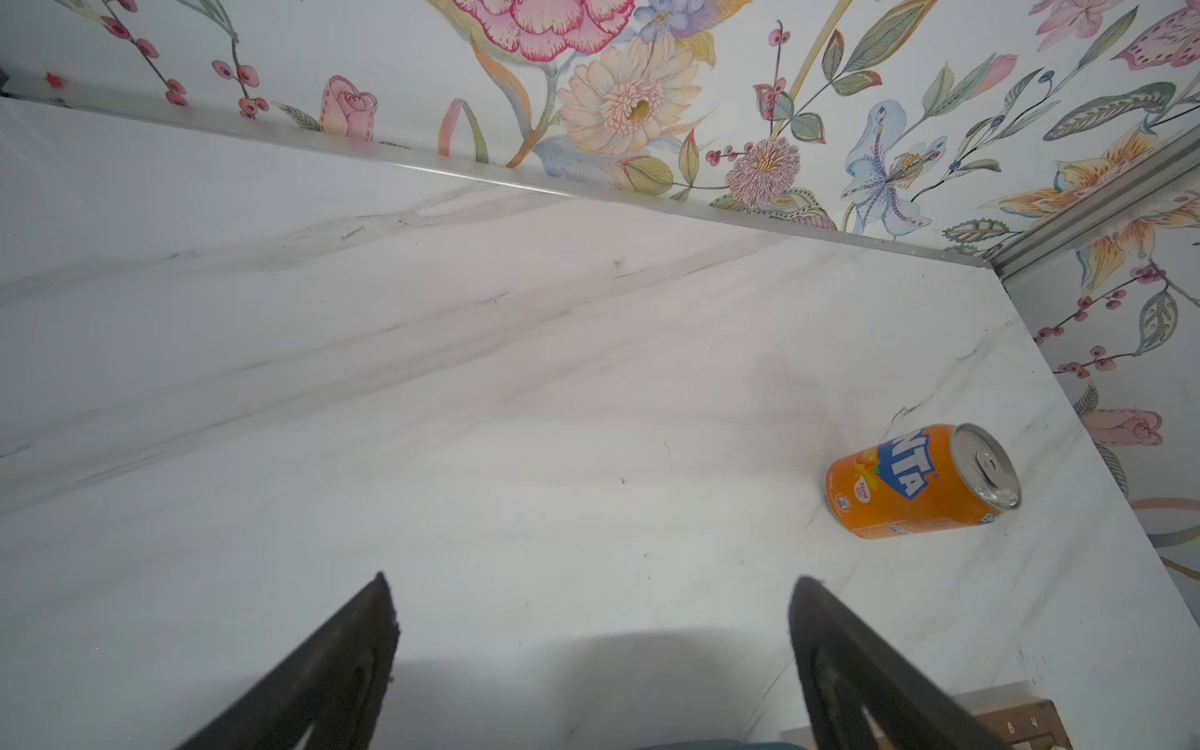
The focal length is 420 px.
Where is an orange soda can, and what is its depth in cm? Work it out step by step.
Position in the image: (931, 480)
Edge pixels: (915, 431), (928, 530)
Span in the image = sqrt((928 - 915)**2 + (530 - 431)**2) = 100 px
Actual span ~ 6.7 cm
Depth = focal length * actual span / span in the image = 420 * 6.7 / 100 = 28.1 cm
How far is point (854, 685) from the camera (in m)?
0.074
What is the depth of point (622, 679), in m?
0.273
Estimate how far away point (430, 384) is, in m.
0.321
